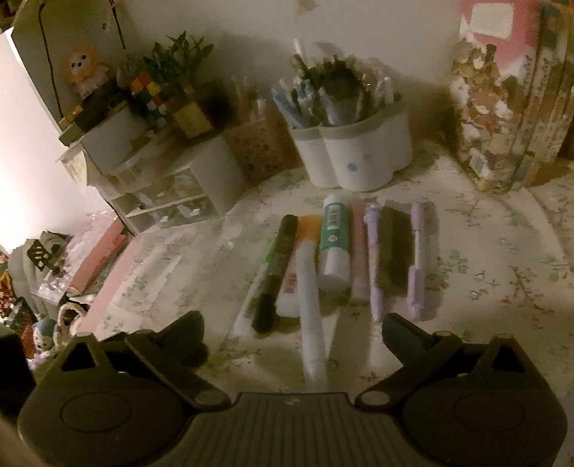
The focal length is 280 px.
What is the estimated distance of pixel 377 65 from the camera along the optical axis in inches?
13.18

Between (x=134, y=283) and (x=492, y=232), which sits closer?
(x=492, y=232)

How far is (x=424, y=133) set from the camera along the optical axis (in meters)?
0.363

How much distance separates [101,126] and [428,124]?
494mm

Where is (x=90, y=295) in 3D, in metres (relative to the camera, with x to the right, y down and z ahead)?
(-0.484, 0.143, 0.557)

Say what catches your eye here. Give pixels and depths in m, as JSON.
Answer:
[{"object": "teal-labelled glue stick", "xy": [333, 244], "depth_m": 0.248}, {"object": "black marker", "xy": [275, 271], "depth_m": 0.255}, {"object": "frosted white tube", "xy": [311, 308], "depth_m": 0.210}]

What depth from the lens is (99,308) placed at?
0.377 m

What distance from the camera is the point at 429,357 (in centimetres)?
6.7

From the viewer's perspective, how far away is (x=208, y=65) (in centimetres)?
38.9

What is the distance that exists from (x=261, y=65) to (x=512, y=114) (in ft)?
1.143

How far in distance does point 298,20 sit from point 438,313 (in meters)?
0.399

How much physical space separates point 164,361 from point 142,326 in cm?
29.3

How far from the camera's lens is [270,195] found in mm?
396

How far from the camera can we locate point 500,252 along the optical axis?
0.195m

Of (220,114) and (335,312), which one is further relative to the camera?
(220,114)

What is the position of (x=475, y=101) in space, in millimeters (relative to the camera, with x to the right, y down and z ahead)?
(216, -157, 244)

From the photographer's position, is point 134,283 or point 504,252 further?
point 134,283

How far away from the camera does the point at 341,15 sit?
11.69 inches
